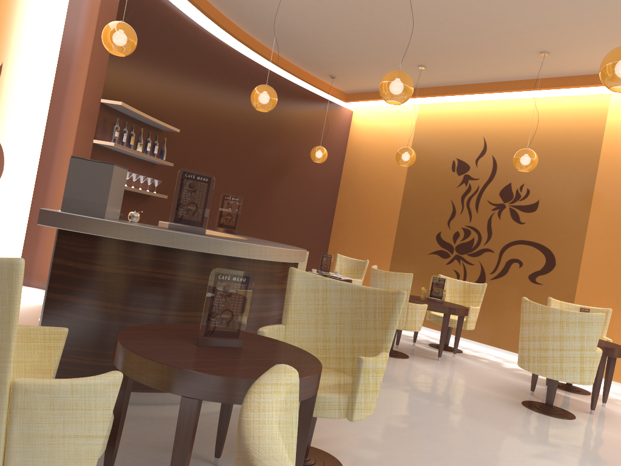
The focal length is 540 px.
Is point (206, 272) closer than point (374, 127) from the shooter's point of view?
Yes

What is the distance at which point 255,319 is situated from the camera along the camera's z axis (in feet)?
12.6

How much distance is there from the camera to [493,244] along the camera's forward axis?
8.21 metres

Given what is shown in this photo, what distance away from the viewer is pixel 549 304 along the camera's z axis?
6.62m

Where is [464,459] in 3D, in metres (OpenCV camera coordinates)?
(0.98, 1.44, 3.42)

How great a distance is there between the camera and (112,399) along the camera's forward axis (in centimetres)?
170

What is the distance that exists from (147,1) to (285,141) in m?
3.56

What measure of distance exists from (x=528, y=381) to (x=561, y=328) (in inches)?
72.6

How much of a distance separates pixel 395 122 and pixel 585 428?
638 cm

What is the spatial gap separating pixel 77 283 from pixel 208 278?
776 millimetres

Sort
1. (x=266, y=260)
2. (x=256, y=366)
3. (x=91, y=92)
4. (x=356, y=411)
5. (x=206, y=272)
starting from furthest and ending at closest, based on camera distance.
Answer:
1. (x=91, y=92)
2. (x=266, y=260)
3. (x=206, y=272)
4. (x=356, y=411)
5. (x=256, y=366)

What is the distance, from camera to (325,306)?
3.26m

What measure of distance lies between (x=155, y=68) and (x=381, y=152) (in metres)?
4.64

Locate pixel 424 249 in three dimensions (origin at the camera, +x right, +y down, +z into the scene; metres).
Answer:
(1.91, 0.27, 9.05)

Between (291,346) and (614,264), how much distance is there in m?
6.02

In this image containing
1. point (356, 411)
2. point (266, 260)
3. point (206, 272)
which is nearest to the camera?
point (356, 411)

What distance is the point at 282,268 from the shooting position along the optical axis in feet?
13.3

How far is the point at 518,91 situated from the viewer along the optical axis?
7856 mm

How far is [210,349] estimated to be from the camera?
2247mm

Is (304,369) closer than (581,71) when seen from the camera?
Yes

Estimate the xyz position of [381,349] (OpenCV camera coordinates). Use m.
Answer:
(0.39, 0.63, 2.93)

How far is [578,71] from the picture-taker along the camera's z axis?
7098mm

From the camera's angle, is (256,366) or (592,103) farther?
(592,103)
